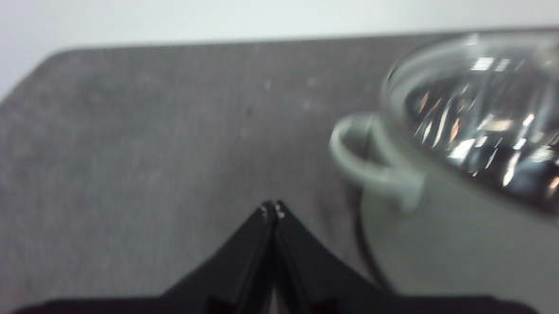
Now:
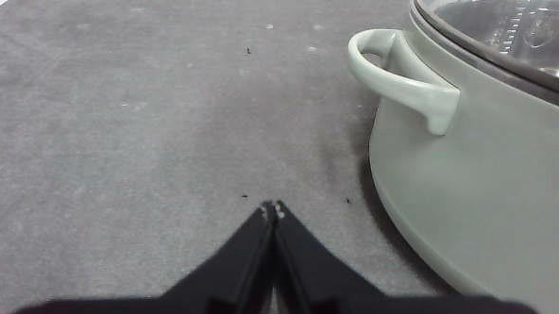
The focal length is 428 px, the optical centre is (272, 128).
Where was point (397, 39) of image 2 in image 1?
[372, 127]
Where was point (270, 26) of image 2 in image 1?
[268, 85]
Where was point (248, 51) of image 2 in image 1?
[249, 112]
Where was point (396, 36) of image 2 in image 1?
[372, 123]
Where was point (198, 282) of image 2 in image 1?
on the gripper
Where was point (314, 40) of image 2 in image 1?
[309, 97]
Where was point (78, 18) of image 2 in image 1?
[92, 89]
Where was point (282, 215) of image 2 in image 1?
on the gripper
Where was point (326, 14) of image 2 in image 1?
[319, 69]
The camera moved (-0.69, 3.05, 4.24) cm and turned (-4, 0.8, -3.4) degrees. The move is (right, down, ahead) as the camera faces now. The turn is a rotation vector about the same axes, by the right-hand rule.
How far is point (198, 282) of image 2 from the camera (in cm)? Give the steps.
In image 1: it moves with the camera, so can't triangulate
Depth by eye ≈ 8.4 cm
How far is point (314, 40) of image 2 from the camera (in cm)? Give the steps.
In image 1: (309, 97)
Lens distortion: small
Without the rotation = (309, 97) rotated by (4, -0.8, 3.4) degrees = (306, 69)
Parallax in y = 69 − 40 = 29 px
Pixels from centre = 69 − 128 = -59 px
Depth = (focal length × move down − pixels from centre × move ahead) / parallax = (428 × 3.05 − (-59) × 4.24) / 29 = (1305.4 − (-250.16)) / 29 = 1555.56 / 29 = 53.6 cm
